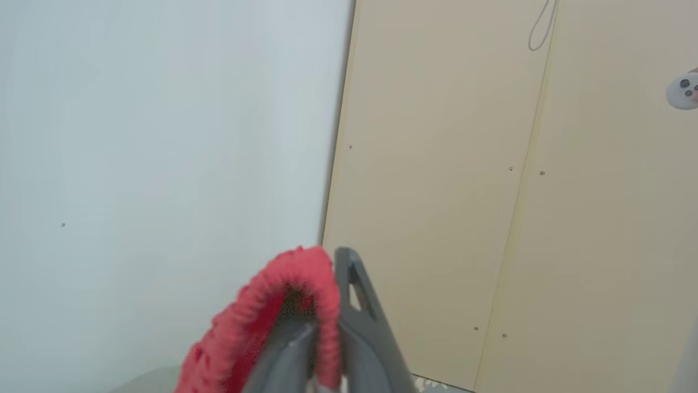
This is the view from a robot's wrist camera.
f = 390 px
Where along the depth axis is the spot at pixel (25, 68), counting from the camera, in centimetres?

45.3 centimetres

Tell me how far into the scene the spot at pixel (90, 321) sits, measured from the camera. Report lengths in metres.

0.570 metres

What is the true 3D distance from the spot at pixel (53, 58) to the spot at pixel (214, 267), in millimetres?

486 millimetres

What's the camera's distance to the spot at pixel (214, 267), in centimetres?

82.9 centimetres

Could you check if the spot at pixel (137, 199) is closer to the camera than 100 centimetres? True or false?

true

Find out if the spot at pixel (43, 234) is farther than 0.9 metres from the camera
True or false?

false

